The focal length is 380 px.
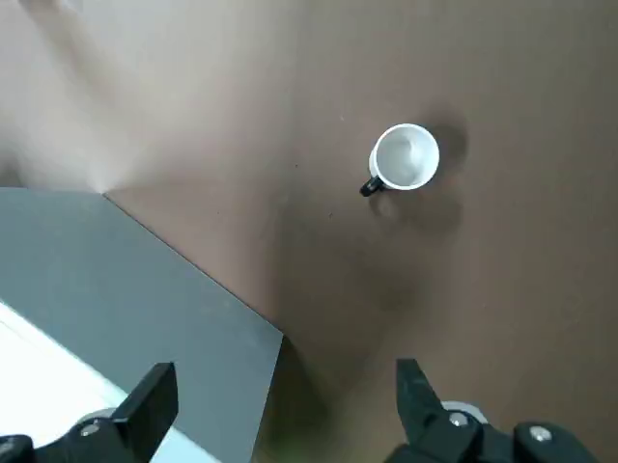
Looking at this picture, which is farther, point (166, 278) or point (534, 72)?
point (534, 72)

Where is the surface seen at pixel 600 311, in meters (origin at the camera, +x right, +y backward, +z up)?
(0.490, -0.626, -0.132)

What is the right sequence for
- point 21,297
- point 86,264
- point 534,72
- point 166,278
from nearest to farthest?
point 21,297 < point 86,264 < point 166,278 < point 534,72

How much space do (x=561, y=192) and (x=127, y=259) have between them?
0.673m

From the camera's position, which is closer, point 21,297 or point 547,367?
point 21,297

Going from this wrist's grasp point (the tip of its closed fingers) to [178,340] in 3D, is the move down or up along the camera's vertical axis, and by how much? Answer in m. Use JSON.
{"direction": "down", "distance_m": 0.059}

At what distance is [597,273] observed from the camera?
24.47 inches

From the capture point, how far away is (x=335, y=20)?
603 millimetres

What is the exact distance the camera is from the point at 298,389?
0.648 metres

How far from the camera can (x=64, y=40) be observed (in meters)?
0.619

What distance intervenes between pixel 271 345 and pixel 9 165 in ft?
1.796

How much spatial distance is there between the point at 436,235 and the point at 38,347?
0.546 meters

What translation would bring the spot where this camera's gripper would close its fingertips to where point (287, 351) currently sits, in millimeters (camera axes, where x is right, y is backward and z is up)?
(-31, -488, -150)

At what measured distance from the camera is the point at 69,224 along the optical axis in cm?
46.1

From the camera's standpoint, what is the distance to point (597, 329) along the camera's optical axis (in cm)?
62.9

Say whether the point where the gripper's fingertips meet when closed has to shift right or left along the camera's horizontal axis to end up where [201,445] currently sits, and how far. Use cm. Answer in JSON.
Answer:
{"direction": "left", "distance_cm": 7.6}

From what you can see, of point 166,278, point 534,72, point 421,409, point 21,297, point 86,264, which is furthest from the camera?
point 534,72

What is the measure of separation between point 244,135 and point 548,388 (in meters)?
0.674

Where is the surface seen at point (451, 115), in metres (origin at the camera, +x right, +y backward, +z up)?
(0.231, -0.609, 0.193)

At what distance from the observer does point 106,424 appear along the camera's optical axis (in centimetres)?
10.0

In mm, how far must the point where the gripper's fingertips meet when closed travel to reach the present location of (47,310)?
257

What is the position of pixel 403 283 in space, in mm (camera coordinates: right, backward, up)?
(156, -630, -84)

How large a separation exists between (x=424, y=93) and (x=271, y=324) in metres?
0.459

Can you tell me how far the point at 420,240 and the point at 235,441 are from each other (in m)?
0.430

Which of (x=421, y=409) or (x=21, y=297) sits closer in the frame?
(x=421, y=409)

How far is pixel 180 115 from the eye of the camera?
2.041ft

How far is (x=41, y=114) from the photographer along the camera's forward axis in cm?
62.9
